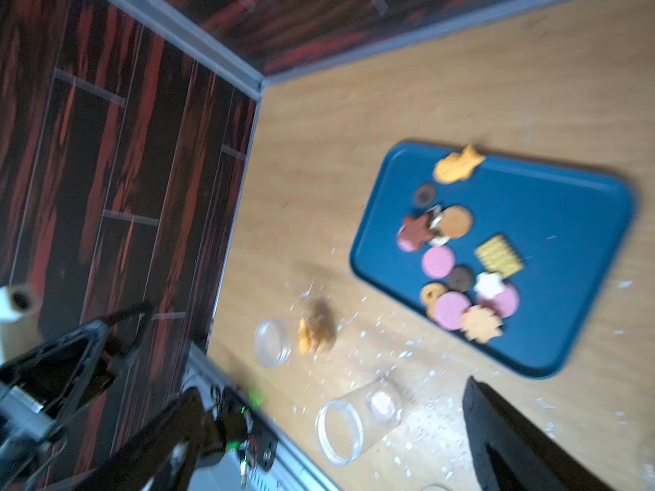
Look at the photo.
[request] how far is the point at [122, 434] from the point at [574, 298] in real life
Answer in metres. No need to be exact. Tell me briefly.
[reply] roughly 0.99m
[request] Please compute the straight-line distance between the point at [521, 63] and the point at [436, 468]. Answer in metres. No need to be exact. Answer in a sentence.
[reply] I'd say 0.51m.
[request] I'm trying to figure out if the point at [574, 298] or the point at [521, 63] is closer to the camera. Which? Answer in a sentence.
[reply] The closer one is the point at [574, 298].
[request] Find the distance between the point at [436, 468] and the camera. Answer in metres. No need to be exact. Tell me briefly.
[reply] Depth: 0.36m.
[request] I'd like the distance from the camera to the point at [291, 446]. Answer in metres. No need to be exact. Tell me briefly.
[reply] Maybe 0.53m.
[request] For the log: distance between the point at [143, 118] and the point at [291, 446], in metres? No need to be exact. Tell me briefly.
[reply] Approximately 0.73m.
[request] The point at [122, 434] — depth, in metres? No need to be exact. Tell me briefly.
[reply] Close to 0.72m.
